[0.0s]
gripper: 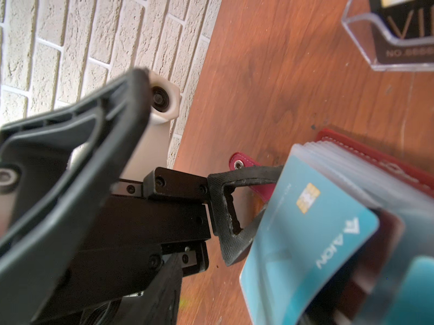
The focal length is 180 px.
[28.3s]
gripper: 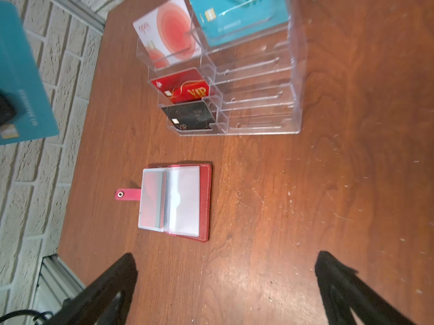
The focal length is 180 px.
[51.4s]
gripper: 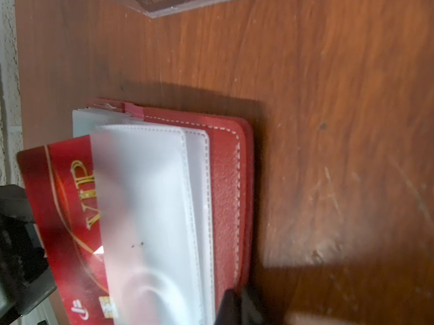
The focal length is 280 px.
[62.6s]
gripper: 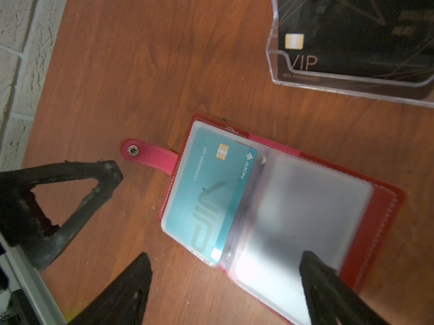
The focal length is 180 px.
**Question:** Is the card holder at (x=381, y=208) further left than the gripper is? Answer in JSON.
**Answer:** {"result": false}

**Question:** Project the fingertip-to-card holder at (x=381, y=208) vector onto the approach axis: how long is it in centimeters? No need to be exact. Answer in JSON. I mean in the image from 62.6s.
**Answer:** {"result_cm": 2}

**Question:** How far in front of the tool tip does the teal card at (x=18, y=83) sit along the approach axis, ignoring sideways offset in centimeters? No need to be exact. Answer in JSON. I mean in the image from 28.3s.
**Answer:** {"result_cm": 7}

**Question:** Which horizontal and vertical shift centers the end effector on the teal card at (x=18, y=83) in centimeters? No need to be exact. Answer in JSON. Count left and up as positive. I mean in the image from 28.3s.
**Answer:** {"left_cm": 14, "up_cm": 7}

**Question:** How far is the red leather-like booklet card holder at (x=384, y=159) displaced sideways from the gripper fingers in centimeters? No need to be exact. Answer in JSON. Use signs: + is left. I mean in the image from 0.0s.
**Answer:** {"left_cm": -7}

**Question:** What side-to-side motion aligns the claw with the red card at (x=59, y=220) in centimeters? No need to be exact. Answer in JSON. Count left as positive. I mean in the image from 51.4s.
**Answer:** {"left_cm": 8}

